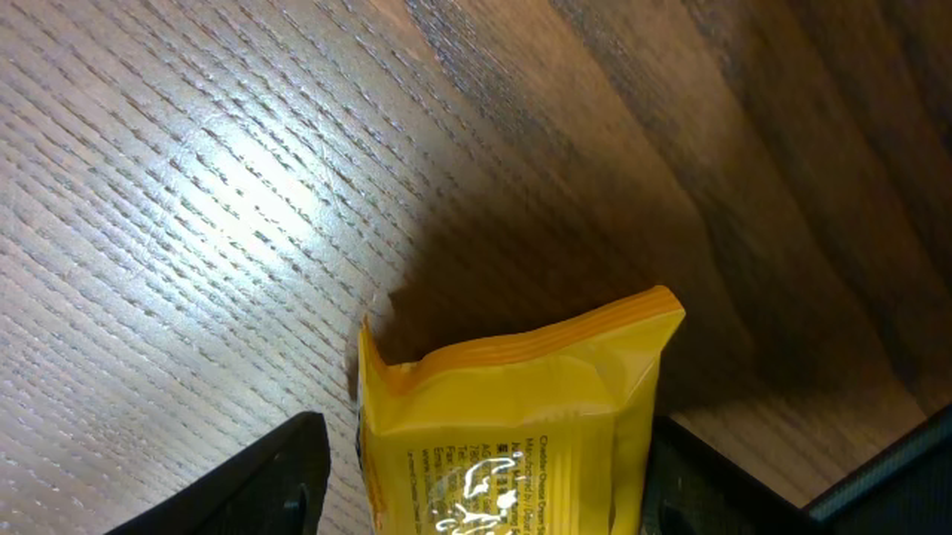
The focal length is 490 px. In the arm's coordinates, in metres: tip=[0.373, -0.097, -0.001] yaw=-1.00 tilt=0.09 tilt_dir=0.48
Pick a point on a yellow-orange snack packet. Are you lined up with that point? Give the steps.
Yellow-orange snack packet: pixel (507, 422)
Spot straight below the gripper: (474, 438)
Gap right in the image ≈ 0.005 m
Gap up in the image ≈ 0.013 m
Image right, in the arm's axes = (cos(yaw), sin(yaw)) = (cos(-1.00), sin(-1.00)) = (0.540, -0.841)
Image up, in the arm's axes = (-sin(yaw), cos(yaw)) = (0.841, 0.540)
Move = gap right · image right + gap up · image up = 0.005 · (0.540, -0.841) + 0.013 · (0.841, 0.540) = (0.014, 0.003) m
Target = tip + move = (0.373, -0.097) + (0.014, 0.003) = (0.387, -0.094) m
Distance to move = √(0.014² + 0.003²) = 0.014 m
Lined up (within 0.02 m)? 0.014 < 0.02, so yes
